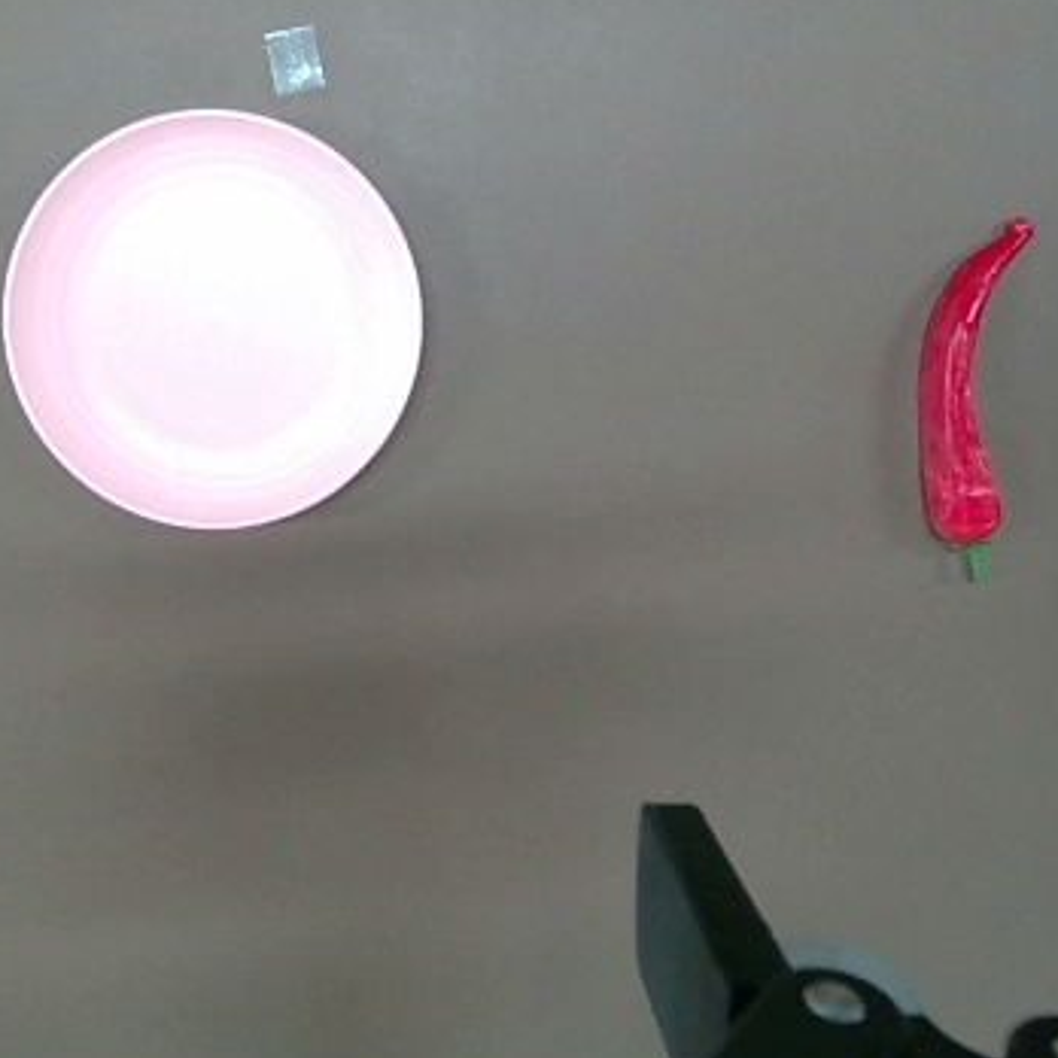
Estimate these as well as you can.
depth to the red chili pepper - 22.1 in
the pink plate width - 7.7 in
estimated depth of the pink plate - 22.3 in
